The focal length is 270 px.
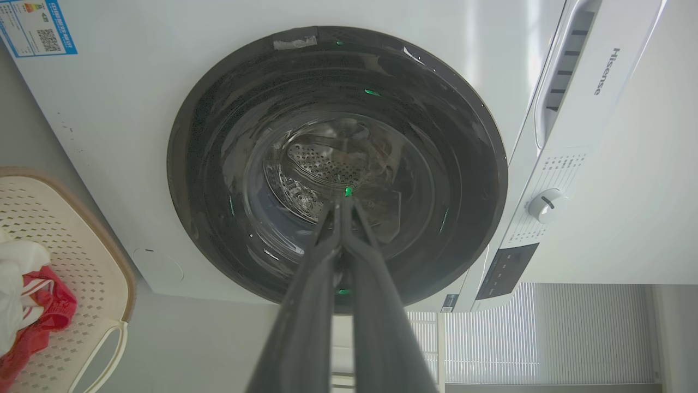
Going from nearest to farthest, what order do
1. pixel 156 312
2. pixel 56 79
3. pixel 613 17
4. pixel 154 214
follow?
pixel 613 17
pixel 56 79
pixel 154 214
pixel 156 312

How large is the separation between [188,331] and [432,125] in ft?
2.829

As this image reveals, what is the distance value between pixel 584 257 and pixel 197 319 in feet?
3.385

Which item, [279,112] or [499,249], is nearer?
[279,112]

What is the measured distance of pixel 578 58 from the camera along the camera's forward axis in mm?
315

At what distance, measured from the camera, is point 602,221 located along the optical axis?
20.15 inches

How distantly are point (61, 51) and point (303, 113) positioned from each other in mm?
352

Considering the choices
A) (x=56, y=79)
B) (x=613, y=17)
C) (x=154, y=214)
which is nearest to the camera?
(x=613, y=17)

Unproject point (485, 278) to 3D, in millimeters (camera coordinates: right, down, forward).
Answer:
(284, 188, 554)

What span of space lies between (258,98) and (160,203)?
29.8 centimetres

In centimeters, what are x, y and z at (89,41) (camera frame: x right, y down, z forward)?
(-34.7, -19.7, 33.9)

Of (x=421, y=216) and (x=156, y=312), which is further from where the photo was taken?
(x=156, y=312)

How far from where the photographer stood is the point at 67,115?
0.398 metres

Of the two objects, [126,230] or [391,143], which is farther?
[126,230]

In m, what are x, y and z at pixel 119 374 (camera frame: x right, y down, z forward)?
(-0.489, 0.397, 0.538)

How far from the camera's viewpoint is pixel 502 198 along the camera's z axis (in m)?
0.380

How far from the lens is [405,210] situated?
462 millimetres

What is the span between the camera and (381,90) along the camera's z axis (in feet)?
1.049

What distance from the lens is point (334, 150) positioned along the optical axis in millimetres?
434

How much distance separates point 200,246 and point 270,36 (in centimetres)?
35.4

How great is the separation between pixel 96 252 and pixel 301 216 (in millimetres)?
320

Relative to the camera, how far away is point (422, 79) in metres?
0.296

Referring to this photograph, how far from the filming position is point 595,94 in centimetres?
34.2
